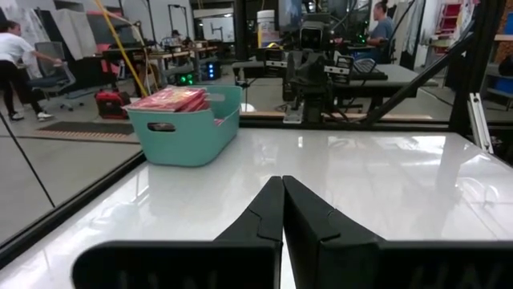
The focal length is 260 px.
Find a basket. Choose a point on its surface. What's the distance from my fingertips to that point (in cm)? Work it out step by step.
Where the fingertips would meet: pixel (282, 192), depth ≈ 11.0 cm
Basket: pixel (186, 144), depth ≈ 50.0 cm
Forward = object depth - fingertip depth = 50.0 - 11.0 = 39.0 cm
Right of the fingertips ≈ -14.9 cm
Down from the fingertips ≈ -2.3 cm
Straight-line distance = sqrt(forward^2 + right^2 + down^2) = sqrt(39.0^2 + (-14.9)^2 + (-2.3)^2) = 41.8 cm
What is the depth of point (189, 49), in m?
4.407
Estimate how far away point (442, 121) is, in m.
0.685
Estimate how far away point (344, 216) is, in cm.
7.1
